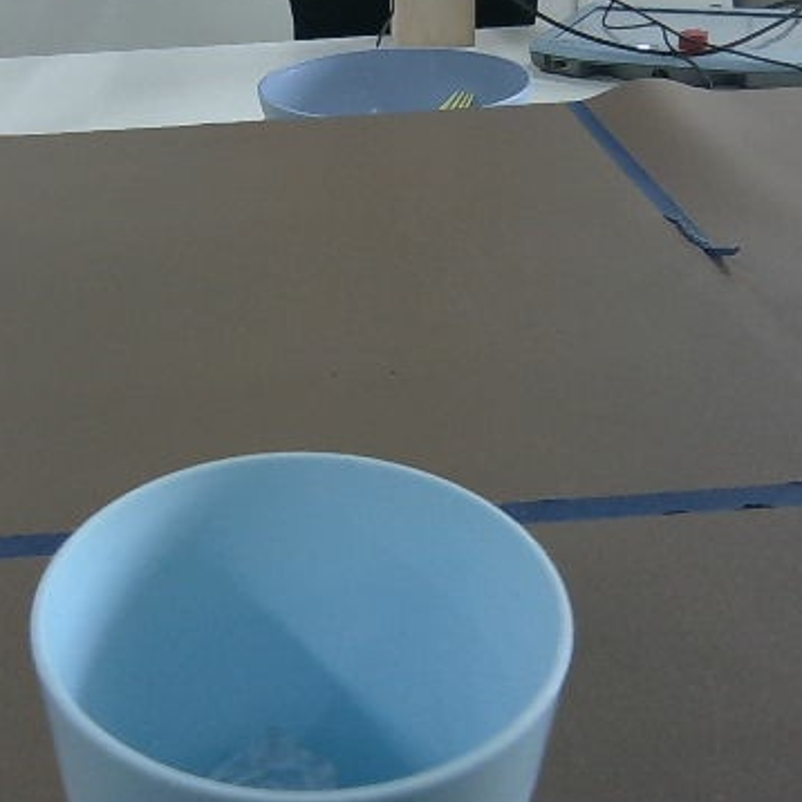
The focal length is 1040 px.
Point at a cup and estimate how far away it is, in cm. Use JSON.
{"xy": [287, 639], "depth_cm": 19.5}
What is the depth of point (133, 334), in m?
0.411
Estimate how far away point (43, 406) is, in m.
0.366
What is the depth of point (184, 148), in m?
0.614
